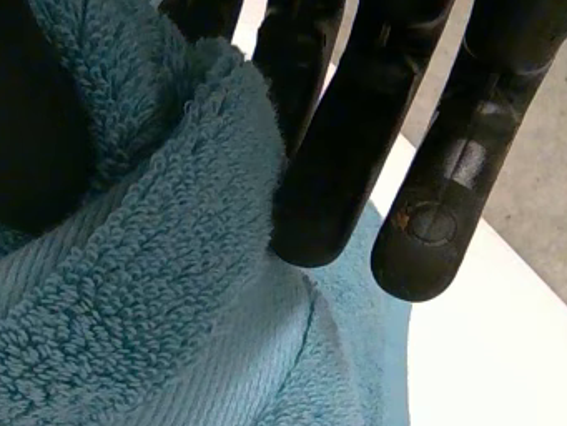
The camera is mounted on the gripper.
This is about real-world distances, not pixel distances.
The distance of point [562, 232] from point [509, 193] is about 6.3cm.
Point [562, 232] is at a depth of 67.5cm.
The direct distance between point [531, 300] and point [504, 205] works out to 11.4cm.
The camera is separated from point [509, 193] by 68.2cm.
